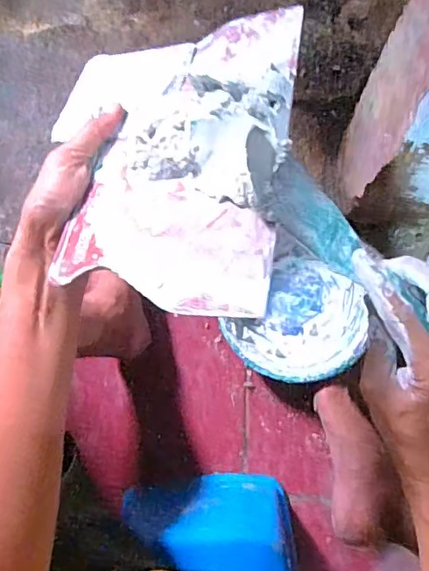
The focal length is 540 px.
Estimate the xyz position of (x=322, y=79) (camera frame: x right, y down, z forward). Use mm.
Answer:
(172, -328, 835)

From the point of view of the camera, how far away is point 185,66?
1.181ft

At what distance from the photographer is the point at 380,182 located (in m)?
0.565

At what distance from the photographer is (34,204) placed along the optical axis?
1.139ft

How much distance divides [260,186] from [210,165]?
0.039 meters

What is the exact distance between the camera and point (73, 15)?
2.754 feet

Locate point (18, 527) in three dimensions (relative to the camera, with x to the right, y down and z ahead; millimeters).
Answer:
(-116, 143, 335)

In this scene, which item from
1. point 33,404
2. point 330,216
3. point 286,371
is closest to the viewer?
point 330,216

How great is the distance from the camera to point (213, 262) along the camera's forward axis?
0.292 metres

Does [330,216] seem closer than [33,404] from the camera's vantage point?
Yes

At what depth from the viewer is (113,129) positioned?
36.3 cm

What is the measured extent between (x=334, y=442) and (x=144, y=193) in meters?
0.453

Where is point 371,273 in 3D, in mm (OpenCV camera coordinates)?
(95, -7, 323)

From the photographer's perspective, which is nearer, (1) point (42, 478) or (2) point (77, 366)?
(1) point (42, 478)

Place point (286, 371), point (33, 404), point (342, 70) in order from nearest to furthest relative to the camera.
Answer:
point (33, 404)
point (286, 371)
point (342, 70)

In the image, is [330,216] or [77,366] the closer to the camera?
[330,216]

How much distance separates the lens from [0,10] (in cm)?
84.7

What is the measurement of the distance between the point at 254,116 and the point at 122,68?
0.145 m

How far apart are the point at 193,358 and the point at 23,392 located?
15.52 inches

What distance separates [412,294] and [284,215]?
11.4 cm

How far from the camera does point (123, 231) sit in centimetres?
32.0

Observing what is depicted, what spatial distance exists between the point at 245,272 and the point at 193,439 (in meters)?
0.497

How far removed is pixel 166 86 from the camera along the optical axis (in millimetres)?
364
